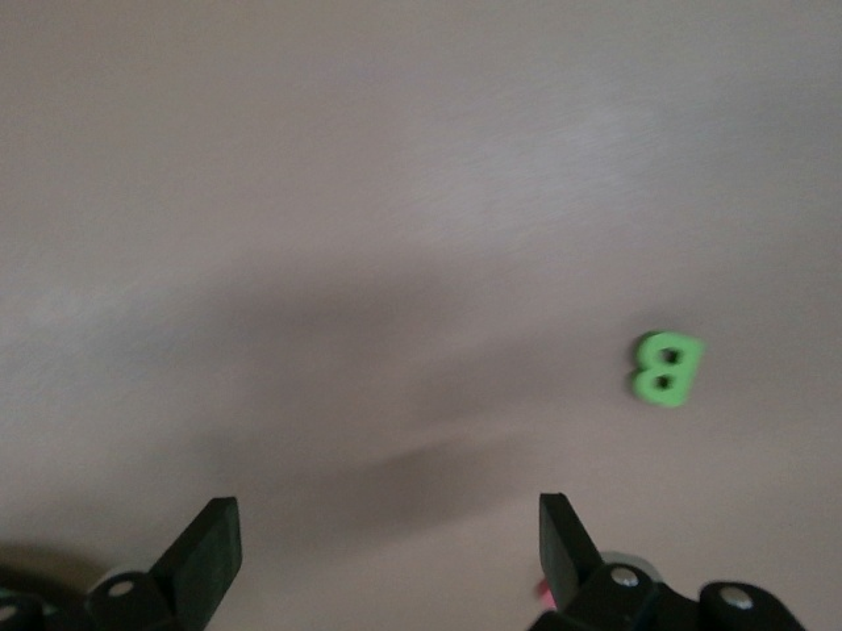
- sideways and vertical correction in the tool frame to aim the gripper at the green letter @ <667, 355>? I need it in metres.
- Shift 0.119 m to the right and 0.036 m up.
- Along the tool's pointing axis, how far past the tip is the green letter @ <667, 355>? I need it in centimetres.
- 6.3 cm more.
